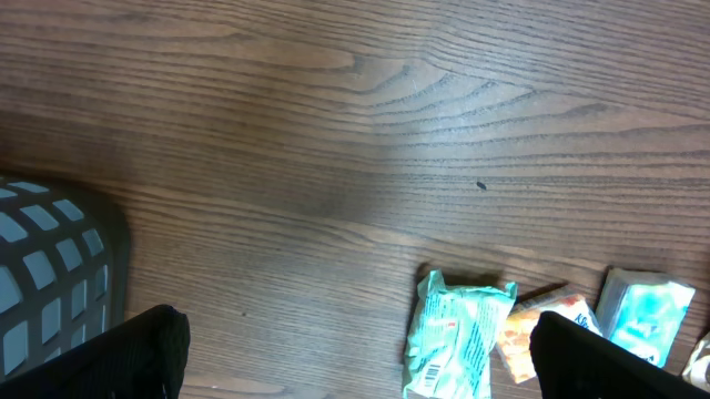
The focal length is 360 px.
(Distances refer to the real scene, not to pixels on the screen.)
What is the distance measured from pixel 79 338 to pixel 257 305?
120 mm

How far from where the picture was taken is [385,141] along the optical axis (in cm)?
26.7

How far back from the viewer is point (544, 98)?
0.258m

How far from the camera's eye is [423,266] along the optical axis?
29.0 cm

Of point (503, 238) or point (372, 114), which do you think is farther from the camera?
point (503, 238)

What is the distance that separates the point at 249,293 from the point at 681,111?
1.170ft

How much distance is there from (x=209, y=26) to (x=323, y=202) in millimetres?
148

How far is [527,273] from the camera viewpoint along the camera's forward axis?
0.953 feet

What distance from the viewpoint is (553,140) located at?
265 mm

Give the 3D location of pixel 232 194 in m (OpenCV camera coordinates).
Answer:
(-0.096, -0.005, 0.278)

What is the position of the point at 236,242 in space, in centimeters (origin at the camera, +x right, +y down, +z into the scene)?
(-9.6, 3.3, 28.7)

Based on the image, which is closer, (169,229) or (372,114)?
(372,114)

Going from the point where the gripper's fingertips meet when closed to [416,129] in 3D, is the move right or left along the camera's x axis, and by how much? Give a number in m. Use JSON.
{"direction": "right", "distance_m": 0.045}

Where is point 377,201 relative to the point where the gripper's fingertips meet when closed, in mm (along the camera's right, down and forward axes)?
(17, -33, 183)

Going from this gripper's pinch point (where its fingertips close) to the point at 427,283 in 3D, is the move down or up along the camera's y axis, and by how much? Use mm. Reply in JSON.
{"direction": "down", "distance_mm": 29}

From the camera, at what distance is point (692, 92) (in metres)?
0.256

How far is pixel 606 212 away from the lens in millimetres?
277

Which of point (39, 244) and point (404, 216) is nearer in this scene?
point (39, 244)

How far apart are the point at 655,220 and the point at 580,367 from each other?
10.86 inches

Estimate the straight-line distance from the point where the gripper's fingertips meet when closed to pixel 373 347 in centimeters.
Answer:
23.3

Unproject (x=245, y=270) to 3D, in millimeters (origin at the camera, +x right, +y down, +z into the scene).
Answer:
(-90, 57, 293)

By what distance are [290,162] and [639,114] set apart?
25.9 centimetres

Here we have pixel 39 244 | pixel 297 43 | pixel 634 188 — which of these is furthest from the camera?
pixel 634 188

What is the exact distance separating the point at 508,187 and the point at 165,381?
0.253m

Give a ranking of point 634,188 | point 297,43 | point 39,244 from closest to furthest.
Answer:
1. point 39,244
2. point 297,43
3. point 634,188

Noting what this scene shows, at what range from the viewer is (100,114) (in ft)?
0.868

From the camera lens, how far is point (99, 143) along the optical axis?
27.0 centimetres
